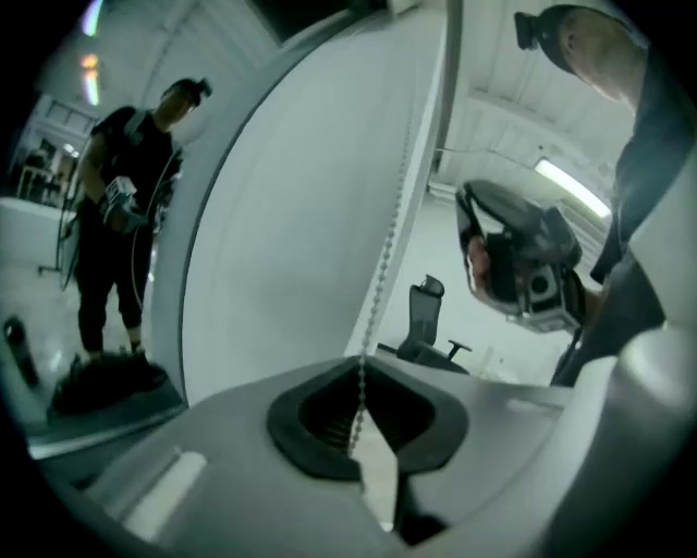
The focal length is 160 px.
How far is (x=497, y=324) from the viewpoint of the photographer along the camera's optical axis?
1.83m

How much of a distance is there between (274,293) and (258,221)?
0.316 ft

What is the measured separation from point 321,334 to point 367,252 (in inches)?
3.67

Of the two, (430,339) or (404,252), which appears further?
(430,339)

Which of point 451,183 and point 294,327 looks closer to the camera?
point 294,327

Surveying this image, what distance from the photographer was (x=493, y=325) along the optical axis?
1.84 meters

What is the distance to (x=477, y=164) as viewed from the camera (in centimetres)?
148.1

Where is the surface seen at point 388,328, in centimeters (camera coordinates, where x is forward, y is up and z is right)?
(224.9, -74.3, 49.6)

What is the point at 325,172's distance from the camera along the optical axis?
0.547ft

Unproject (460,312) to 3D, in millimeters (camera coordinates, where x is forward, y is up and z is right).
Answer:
(1996, -491, 1464)

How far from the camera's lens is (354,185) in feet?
0.52

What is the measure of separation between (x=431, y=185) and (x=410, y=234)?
150.0cm

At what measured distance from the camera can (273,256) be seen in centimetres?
17.8

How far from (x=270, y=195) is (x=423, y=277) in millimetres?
2259

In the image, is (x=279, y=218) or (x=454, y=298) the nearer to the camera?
(x=279, y=218)

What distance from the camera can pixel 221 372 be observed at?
0.663ft

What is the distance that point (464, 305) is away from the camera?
1.99 meters

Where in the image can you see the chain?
(381, 273)
